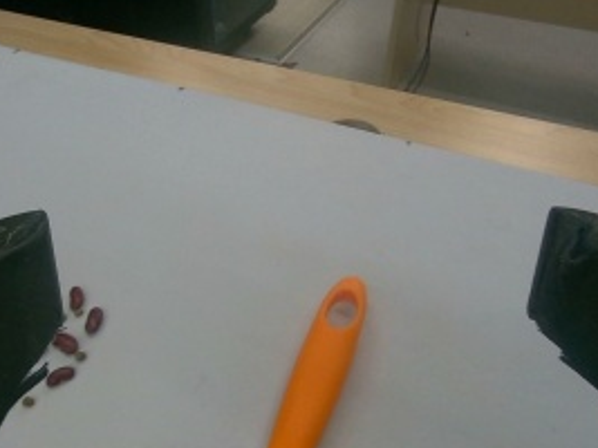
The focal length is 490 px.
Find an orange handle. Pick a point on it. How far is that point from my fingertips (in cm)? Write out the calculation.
Where the fingertips would meet: at (297, 258), depth: about 11.2 cm
Orange handle: at (312, 393), depth: about 21.9 cm
Forward = object depth - fingertip depth = 21.9 - 11.2 = 10.7 cm
Right of the fingertips: about 1.5 cm
Down from the fingertips: about 6.7 cm
Total distance = sqrt(forward^2 + right^2 + down^2) = sqrt(10.7^2 + 1.5^2 + 6.7^2) = 12.7 cm
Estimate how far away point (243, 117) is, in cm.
40.0
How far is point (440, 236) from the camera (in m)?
0.30
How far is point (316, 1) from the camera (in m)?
2.25
